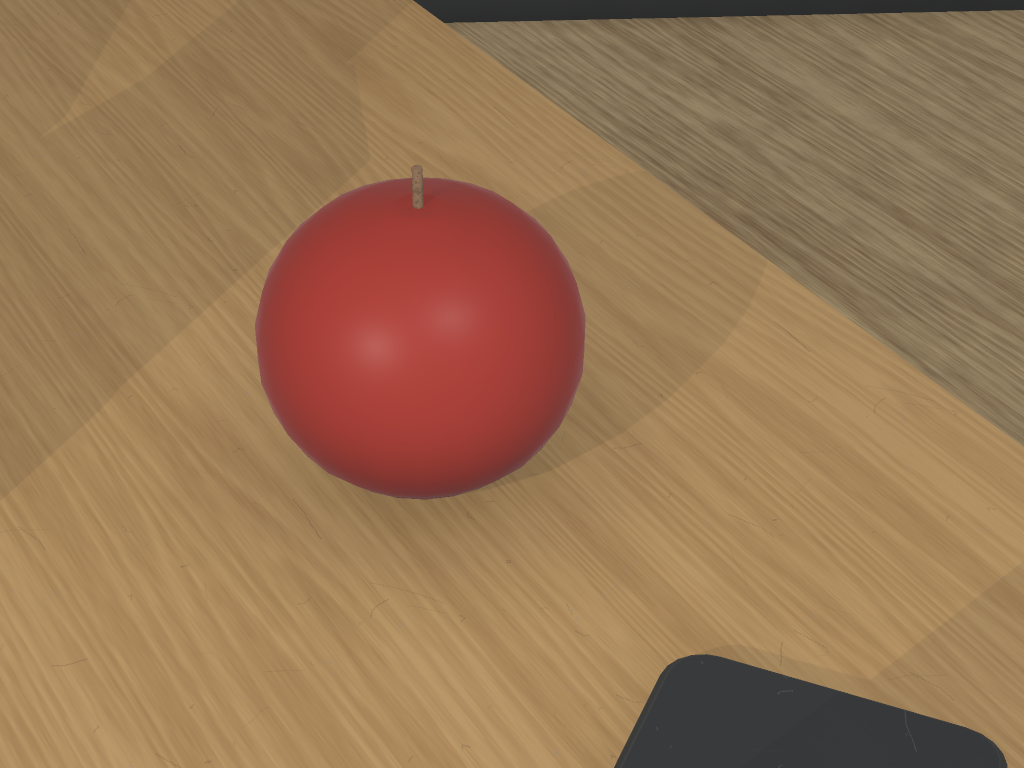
camera-to-point at (x=367, y=423) distance:
0.43 m.
the point at (x=889, y=75) depth:
2.72 m.
the point at (x=550, y=369) distance from the point at (x=889, y=75):
2.39 m.
closer to viewer the point at (x=481, y=307) vs the point at (x=970, y=415):
The point at (x=481, y=307).
the point at (x=32, y=418) camera distance:
0.49 m.
the point at (x=550, y=369) camera distance:
0.44 m.
